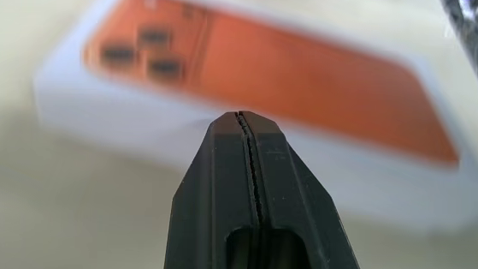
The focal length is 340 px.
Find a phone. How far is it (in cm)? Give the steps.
Position in the image: (177, 44)
Edge pixels: (99, 25), (437, 115)
Size in pixels = √((437 - 99)² + (115 - 25)²) = 350 px
Physical size ≈ 13.4 cm
Distance from the camera = focal length · physical size / size in pixels = 340 · 13.4 / 350 = 13.0 cm
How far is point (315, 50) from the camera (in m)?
0.136
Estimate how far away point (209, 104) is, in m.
0.109
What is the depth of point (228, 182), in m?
0.064
